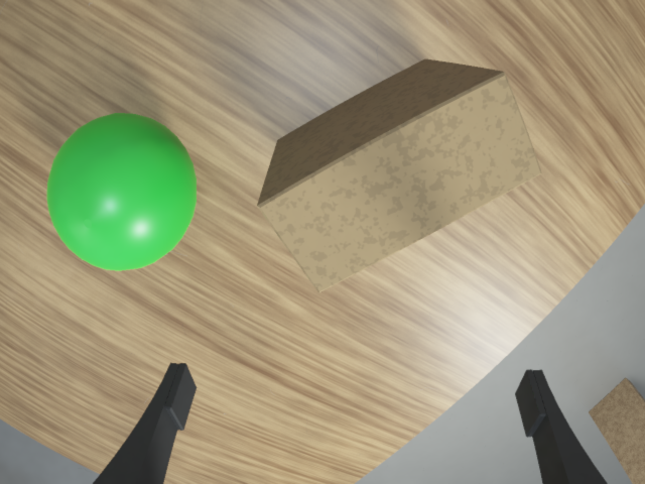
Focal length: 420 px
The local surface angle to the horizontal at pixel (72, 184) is 25°.
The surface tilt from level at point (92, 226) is 6°.
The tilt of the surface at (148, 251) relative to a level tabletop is 50°.
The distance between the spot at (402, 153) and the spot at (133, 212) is 9.6 cm.
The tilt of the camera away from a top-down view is 26°.
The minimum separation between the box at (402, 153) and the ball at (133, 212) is 3.4 cm.
